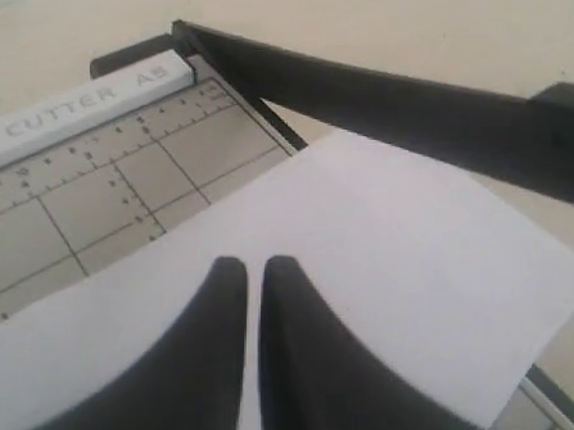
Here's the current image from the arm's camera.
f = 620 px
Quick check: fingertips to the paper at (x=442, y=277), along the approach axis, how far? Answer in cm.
7.9 centimetres.

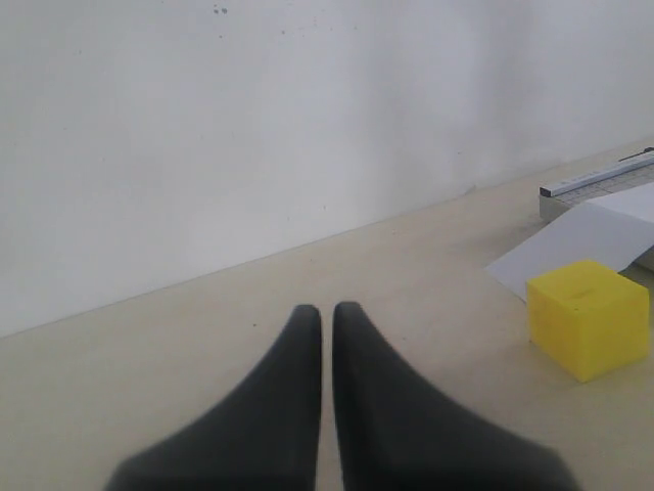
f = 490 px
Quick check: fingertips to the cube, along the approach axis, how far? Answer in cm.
19.9 centimetres.

